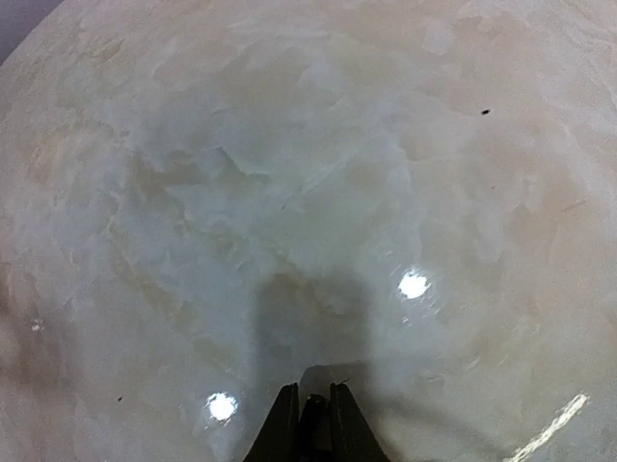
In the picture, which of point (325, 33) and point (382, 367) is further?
point (325, 33)

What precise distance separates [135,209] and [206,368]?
71mm

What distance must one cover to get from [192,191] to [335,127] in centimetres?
6.0

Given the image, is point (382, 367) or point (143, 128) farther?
point (143, 128)

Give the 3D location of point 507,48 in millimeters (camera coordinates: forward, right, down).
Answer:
(116, 90, -83)

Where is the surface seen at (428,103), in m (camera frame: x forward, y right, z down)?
(0.115, 0.046, -0.049)

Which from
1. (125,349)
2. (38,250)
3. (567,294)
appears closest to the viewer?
(567,294)

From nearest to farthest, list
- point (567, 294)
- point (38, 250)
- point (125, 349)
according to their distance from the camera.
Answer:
point (567, 294) → point (125, 349) → point (38, 250)

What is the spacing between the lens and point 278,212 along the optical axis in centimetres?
11.4

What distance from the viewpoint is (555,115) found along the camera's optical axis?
0.345 feet

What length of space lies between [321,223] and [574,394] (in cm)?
11.3

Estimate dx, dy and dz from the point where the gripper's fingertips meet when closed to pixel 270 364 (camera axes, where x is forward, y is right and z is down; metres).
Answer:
(0.009, -0.014, -0.008)

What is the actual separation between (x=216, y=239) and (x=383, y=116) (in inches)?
3.01

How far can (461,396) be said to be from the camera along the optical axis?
90 millimetres

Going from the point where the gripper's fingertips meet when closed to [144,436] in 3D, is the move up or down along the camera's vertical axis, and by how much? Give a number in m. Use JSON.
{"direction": "down", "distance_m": 0.030}

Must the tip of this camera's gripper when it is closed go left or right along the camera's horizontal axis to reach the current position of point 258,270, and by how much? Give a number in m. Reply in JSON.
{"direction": "left", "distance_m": 0.019}

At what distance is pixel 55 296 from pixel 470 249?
0.18 m

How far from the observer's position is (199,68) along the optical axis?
5.45 inches

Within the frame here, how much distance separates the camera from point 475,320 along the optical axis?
9.5 centimetres

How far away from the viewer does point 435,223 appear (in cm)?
10.4

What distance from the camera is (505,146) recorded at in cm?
10.6

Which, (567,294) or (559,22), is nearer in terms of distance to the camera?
(567,294)

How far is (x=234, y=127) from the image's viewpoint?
0.13 meters

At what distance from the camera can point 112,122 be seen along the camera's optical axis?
141 mm

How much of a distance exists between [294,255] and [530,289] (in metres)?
0.08

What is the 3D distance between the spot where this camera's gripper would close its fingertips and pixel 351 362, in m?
0.02

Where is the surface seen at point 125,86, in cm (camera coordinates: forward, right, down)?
(14.6, -9.9, -7.7)
